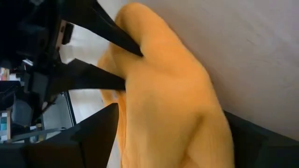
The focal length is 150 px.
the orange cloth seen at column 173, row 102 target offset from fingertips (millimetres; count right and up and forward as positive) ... (3, 15, -17)
